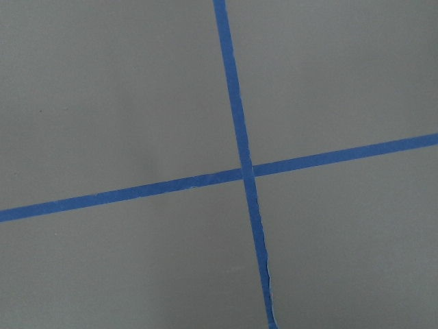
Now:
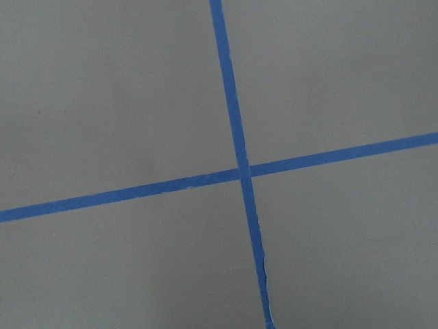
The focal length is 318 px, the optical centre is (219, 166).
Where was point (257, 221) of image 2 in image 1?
[260, 222]
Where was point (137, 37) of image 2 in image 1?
[139, 35]
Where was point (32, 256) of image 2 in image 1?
[33, 256]
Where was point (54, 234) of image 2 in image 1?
[55, 234]
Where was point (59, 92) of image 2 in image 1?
[61, 91]
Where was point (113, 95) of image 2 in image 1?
[115, 94]
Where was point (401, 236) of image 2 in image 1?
[405, 237]
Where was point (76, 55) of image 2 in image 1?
[78, 53]
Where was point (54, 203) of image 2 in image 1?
[56, 202]
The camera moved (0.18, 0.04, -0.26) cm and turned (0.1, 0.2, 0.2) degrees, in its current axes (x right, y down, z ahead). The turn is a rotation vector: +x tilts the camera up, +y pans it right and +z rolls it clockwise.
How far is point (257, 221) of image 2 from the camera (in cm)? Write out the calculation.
Same point in image 1: (260, 222)
Lens distortion: small
Corrected for the turn = (260, 222) rotated by (-0.1, -0.2, -0.2) degrees = (259, 222)
Shift in x = 259 − 257 = 2 px, too small to triangulate
Depth ≈ 28.8 cm
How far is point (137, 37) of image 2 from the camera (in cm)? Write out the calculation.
Same point in image 1: (139, 35)
Lens distortion: small
Corrected for the turn = (139, 35) rotated by (-0.1, -0.2, -0.2) degrees = (137, 36)
Shift in y = 36 − 37 = -1 px, too small to triangulate
Depth ≈ 27.5 cm
